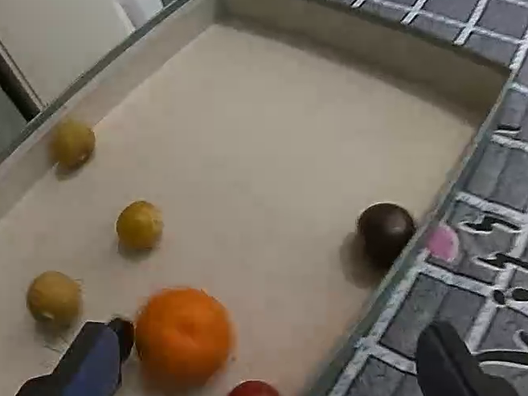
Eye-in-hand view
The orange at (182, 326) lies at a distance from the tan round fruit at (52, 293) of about 7.0 centimetres.
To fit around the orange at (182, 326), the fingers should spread 3.6 centimetres.
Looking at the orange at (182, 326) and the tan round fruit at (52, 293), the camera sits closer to the orange.
